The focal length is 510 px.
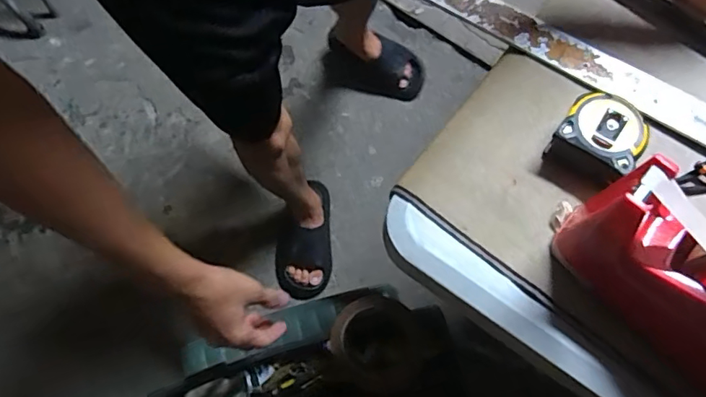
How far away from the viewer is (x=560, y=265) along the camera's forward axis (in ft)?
1.196

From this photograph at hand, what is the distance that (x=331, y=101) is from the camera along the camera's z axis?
52.20 inches

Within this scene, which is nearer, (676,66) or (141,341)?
(676,66)

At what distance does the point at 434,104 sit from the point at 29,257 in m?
1.027

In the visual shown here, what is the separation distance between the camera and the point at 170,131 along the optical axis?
1324 mm

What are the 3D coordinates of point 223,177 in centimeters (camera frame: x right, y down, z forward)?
(-30.6, -4.9, 129.2)

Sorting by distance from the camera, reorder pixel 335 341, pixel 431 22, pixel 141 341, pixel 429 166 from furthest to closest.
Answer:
pixel 431 22 → pixel 141 341 → pixel 335 341 → pixel 429 166

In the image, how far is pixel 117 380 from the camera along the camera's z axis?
1.155m

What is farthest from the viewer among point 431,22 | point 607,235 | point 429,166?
point 431,22

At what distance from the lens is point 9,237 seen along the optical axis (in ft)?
4.123

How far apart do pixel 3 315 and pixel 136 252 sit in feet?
3.237

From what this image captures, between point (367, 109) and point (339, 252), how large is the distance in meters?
0.386

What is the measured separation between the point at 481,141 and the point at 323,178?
83.4 centimetres

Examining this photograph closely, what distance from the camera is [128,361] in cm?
117.0

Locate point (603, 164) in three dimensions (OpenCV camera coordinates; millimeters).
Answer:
(189, -26, 362)

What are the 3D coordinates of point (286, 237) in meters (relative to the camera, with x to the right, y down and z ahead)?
(-0.142, 0.088, 1.158)

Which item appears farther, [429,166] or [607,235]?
[429,166]

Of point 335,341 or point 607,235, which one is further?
point 335,341

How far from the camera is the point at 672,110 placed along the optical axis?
0.412 meters

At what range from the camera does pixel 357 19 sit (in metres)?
1.167

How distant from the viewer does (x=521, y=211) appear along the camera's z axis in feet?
1.272

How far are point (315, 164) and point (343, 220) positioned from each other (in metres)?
0.158

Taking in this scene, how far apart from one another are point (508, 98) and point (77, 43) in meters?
1.323
